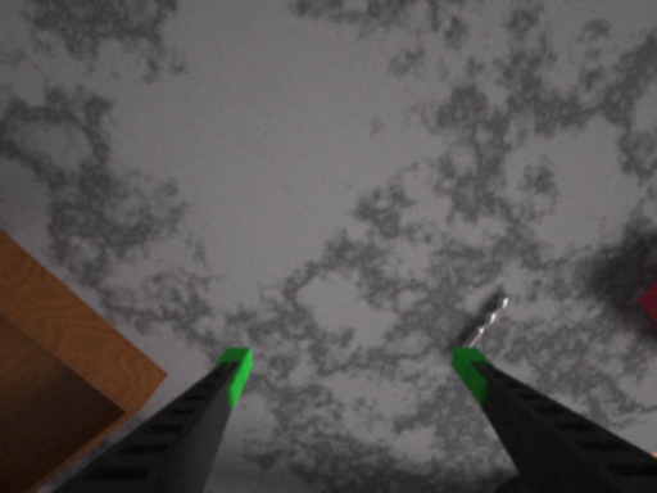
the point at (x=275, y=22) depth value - 14.2 centimeters
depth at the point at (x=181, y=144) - 15.4 centimeters
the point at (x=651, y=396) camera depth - 21.8 centimeters
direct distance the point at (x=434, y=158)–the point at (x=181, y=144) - 15.9 centimeters
